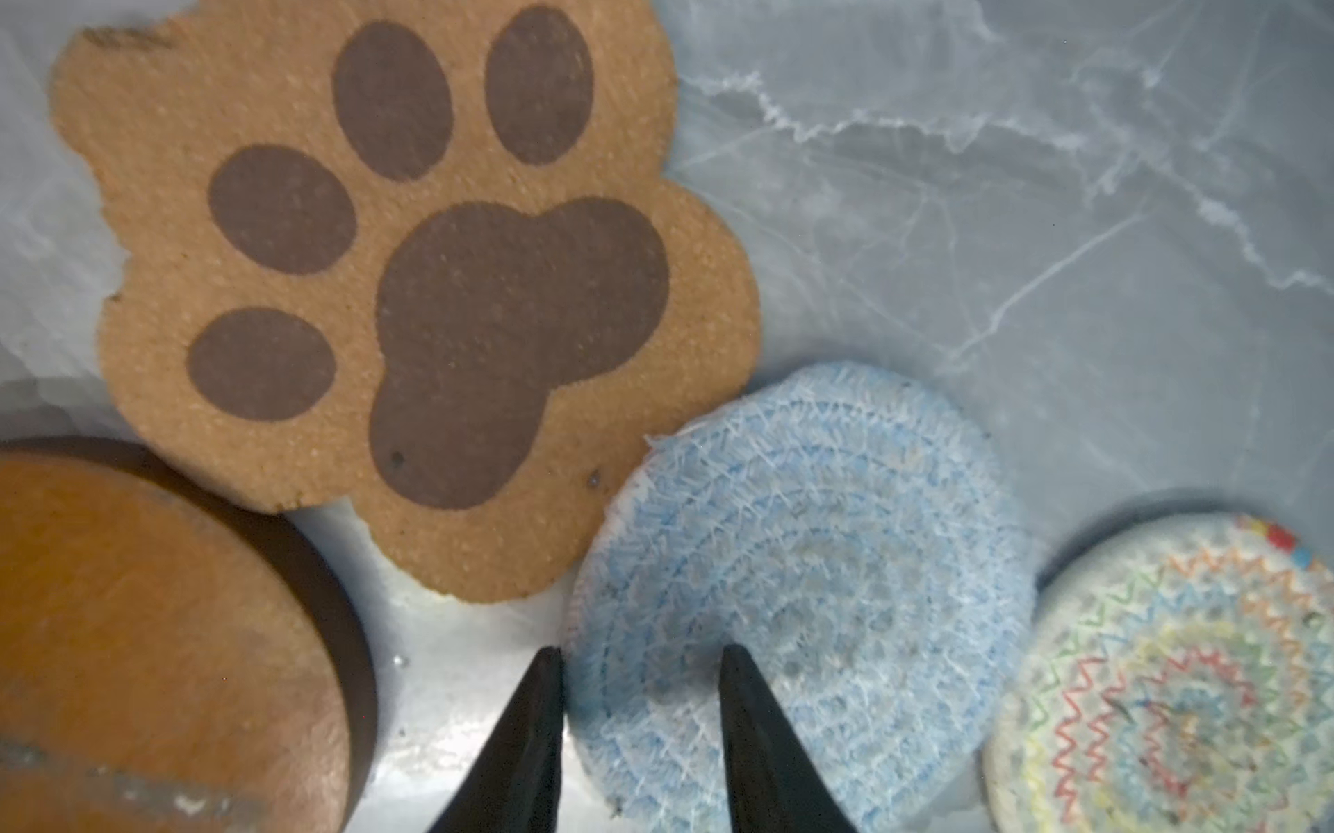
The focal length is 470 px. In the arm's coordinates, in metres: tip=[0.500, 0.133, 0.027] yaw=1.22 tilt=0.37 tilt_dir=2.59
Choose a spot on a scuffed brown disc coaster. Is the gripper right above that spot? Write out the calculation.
Scuffed brown disc coaster: pixel (183, 721)
Spot straight below the gripper: (645, 670)
Offset right in the image ≈ -0.087 m
Offset up in the image ≈ -0.004 m
Image right, in the arm's axes = (cos(yaw), sin(yaw)) = (cos(1.22), sin(1.22)) = (0.344, 0.939)
Image up, in the arm's axes = (-sin(yaw), cos(yaw)) = (-0.939, 0.344)
Move = offset right × image right + offset up × image up = -0.087 × (0.344, 0.939) + (-0.004) × (-0.939, 0.344) = (-0.026, -0.083) m
Goal = tip + move = (0.500, 0.133) + (-0.026, -0.083) = (0.474, 0.050) m
Distance to move = √((-0.026)² + (-0.083)²) = 0.087 m
Lined up (within 0.02 m)? 0.087 ≥ 0.02, so no
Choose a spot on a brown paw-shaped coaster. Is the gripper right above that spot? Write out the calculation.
Brown paw-shaped coaster: pixel (433, 296)
Spot straight below the gripper: (645, 670)
Offset right in the image ≈ -0.039 m
Offset up in the image ≈ 0.070 m
Image right, in the arm's axes = (cos(yaw), sin(yaw)) = (cos(1.22), sin(1.22)) = (0.344, 0.939)
Image up, in the arm's axes = (-sin(yaw), cos(yaw)) = (-0.939, 0.344)
Move = offset right × image right + offset up × image up = -0.039 × (0.344, 0.939) + 0.070 × (-0.939, 0.344) = (-0.079, -0.013) m
Goal = tip + move = (0.500, 0.133) + (-0.079, -0.013) = (0.421, 0.120) m
Distance to move = √((-0.079)² + (-0.013)²) = 0.080 m
Lined up (within 0.02 m)? 0.080 ≥ 0.02, so no
